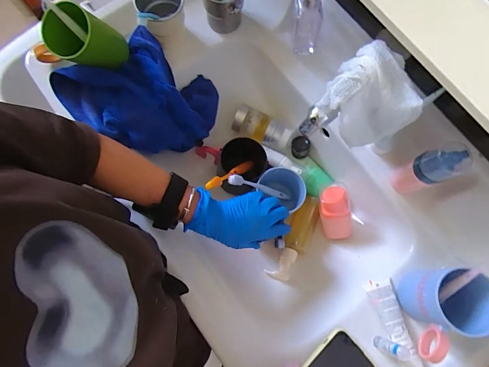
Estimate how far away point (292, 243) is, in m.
0.573
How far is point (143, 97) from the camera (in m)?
0.499
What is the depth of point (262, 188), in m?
0.559
